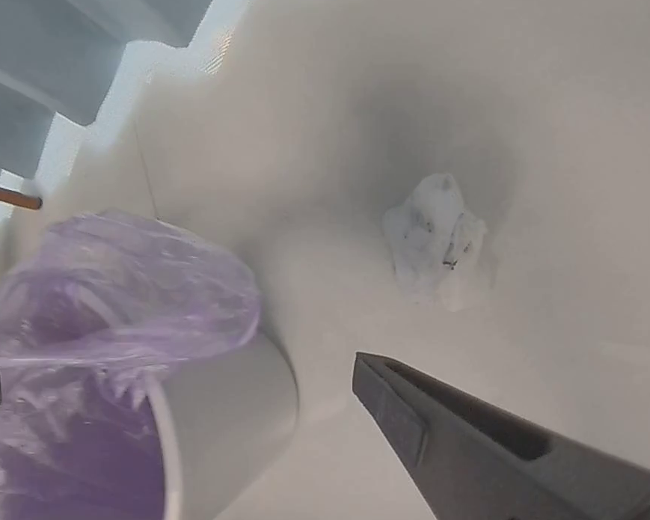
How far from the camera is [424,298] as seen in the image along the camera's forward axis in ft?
1.213

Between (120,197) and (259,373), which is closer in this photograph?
(259,373)

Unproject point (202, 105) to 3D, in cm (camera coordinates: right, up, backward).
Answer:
(-15.3, 20.2, -46.4)

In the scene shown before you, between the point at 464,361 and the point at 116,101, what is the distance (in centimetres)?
56.8

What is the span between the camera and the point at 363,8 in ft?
1.393

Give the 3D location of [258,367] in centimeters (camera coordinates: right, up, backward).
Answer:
(-5.6, -9.9, -35.4)

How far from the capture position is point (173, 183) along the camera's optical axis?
18.62 inches

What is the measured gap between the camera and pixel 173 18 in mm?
432

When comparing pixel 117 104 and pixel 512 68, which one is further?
pixel 117 104

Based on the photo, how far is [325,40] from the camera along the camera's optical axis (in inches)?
17.05

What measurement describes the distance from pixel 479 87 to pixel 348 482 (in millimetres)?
411

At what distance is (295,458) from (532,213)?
33.0 centimetres

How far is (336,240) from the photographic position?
1.379ft

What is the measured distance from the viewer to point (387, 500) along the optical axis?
373 mm

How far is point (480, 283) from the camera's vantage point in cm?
37.4

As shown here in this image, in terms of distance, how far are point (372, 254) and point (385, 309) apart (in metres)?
0.055

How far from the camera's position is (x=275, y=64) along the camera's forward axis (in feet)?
1.464

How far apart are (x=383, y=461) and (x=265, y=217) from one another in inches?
11.09

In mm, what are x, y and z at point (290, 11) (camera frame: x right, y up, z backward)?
(-26, 317, -446)

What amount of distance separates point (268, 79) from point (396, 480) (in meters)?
0.459

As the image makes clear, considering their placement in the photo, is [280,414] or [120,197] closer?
[280,414]
